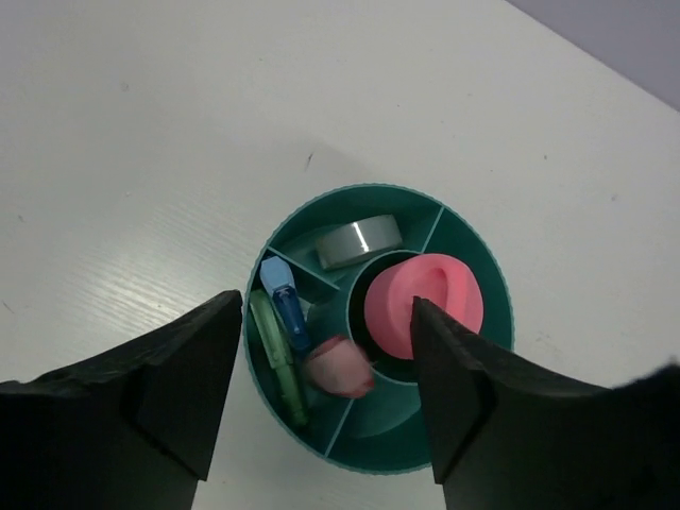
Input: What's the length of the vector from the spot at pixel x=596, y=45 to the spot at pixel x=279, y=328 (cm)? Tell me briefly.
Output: roughly 44.9 centimeters
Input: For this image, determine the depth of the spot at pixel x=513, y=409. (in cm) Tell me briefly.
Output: It's roughly 6.1 centimeters from the lens.
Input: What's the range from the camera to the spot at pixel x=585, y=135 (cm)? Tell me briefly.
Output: Depth: 41.2 centimeters.
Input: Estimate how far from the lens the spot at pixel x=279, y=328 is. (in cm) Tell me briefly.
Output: 21.2 centimeters or so.
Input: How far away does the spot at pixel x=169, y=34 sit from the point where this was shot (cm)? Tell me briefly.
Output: 31.9 centimeters or so.
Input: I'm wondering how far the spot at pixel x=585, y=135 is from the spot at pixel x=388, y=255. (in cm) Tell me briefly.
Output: About 33.4 centimeters, straight-line.
